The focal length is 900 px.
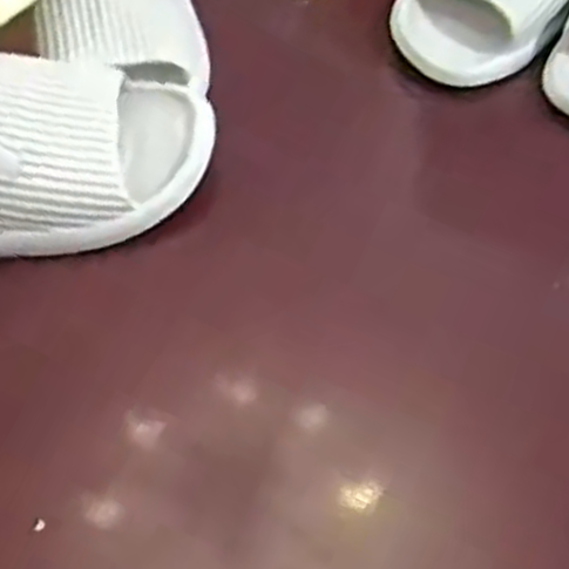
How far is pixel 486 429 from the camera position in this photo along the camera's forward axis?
1.874 ft

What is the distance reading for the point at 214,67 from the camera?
635 millimetres

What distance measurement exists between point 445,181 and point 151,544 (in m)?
0.317

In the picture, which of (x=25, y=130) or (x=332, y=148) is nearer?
(x=25, y=130)

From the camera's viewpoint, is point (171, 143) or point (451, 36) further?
point (451, 36)

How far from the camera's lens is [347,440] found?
604 mm

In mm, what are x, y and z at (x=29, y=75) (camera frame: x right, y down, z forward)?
(-154, -127, 550)

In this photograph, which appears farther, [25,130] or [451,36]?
[451,36]

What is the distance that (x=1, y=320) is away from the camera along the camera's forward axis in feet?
1.964

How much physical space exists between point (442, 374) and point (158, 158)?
0.231 metres

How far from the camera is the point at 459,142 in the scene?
2.070ft

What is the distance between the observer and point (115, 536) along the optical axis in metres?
0.617

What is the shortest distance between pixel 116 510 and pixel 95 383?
8.7 centimetres

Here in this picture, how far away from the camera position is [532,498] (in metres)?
0.547

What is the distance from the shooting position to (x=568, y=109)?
24.72 inches

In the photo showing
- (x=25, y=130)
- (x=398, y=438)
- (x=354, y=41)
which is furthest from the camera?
(x=354, y=41)

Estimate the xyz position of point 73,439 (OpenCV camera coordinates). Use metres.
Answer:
(-0.142, 0.104, 0.620)

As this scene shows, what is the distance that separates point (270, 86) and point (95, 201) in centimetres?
16.3

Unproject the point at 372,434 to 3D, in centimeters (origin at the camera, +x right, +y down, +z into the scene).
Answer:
(5.9, 10.0, 60.0)

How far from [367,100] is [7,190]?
0.846 feet

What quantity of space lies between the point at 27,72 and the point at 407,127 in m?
0.257

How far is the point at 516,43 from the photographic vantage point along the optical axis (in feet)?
2.086

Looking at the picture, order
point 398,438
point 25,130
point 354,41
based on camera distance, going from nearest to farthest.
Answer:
1. point 25,130
2. point 398,438
3. point 354,41
